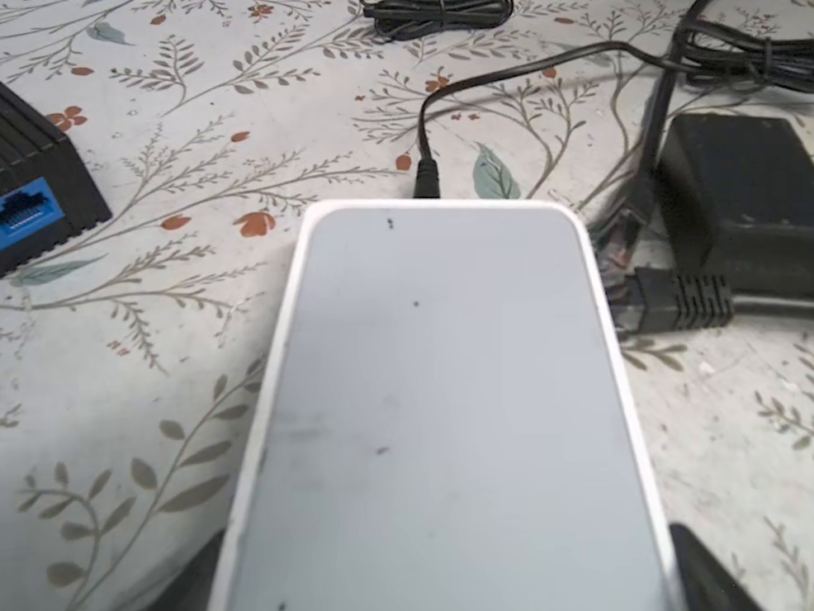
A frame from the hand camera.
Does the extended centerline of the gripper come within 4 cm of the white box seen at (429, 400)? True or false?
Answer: true
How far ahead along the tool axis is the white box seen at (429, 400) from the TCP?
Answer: 1.7 cm
